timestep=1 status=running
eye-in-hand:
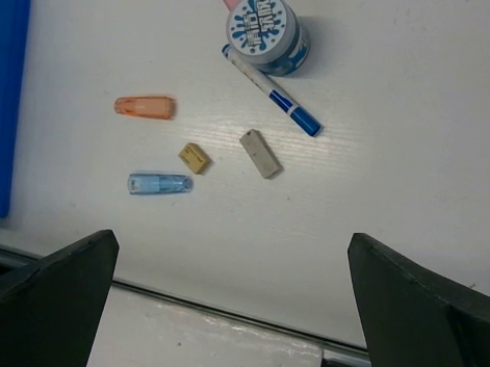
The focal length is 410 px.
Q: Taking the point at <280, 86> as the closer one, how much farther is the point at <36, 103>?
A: 6 in
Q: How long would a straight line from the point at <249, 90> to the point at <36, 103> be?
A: 13 in
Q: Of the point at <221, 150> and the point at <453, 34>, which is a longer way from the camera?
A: The point at <221, 150>
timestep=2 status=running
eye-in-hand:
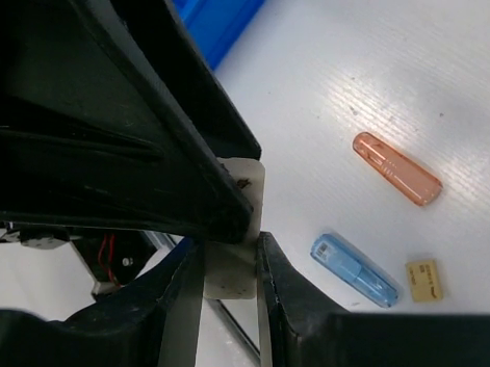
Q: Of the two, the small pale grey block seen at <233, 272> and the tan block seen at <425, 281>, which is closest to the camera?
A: The small pale grey block
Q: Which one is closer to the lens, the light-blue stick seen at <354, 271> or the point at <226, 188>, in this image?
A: The point at <226, 188>
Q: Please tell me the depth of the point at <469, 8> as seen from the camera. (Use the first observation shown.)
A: 15 in
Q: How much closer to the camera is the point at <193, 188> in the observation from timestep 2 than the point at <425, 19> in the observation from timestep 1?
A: 11 in
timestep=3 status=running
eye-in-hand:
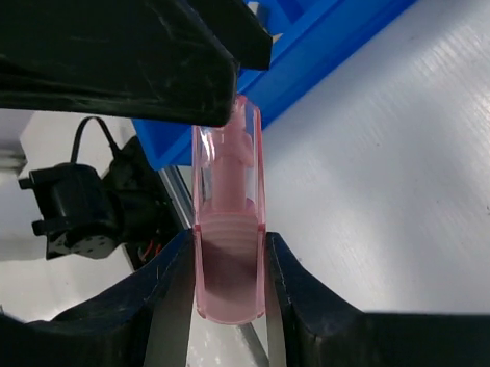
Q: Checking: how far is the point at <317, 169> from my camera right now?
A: 14 in
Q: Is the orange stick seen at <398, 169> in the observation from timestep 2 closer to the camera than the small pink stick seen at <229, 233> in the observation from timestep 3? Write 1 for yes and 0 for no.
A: 0
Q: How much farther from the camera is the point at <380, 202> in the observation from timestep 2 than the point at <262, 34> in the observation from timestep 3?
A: 9 in
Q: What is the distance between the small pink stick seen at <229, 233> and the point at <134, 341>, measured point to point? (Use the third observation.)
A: 3 in
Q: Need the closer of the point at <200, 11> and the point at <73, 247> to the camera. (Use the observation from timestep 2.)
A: The point at <200, 11>
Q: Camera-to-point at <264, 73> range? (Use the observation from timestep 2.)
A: 17 in
